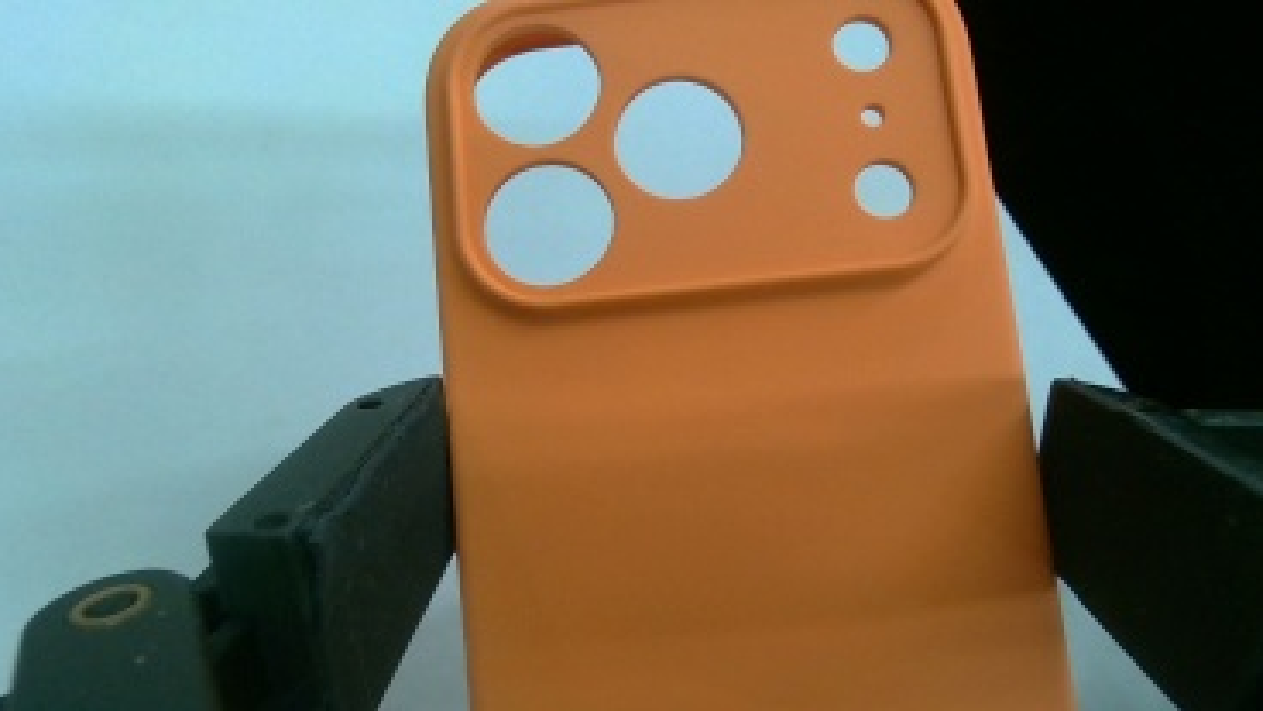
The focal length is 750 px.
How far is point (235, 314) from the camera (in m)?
0.171
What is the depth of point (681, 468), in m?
0.087
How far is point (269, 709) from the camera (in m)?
0.063
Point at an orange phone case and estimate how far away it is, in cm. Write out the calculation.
Location: (763, 637)
Endpoints: (454, 437), (1025, 393)
Apparent size = sqrt((1025 - 454)^2 + (437 - 393)^2) = 573 px
Real size: about 6.8 cm
Depth = focal length * real size / apparent size = 750 * 6.8 / 573 = 8.9 cm
